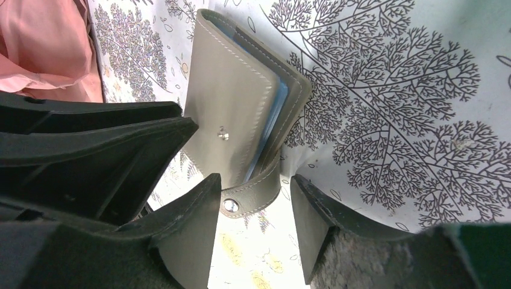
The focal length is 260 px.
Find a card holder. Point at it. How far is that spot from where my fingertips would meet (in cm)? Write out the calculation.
Where the fingertips would meet: pixel (256, 179), depth ≈ 14.9 cm
Card holder: pixel (240, 74), depth ≈ 12.6 cm
Forward = object depth - fingertip depth = 12.6 - 14.9 = -2.3 cm
Right of the fingertips ≈ -0.8 cm
Down from the fingertips ≈ -5.3 cm
Straight-line distance = sqrt(forward^2 + right^2 + down^2) = sqrt((-2.3)^2 + (-0.8)^2 + (-5.3)^2) = 5.8 cm
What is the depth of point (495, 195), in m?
0.09
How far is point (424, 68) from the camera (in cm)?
9.1
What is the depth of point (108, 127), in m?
0.16
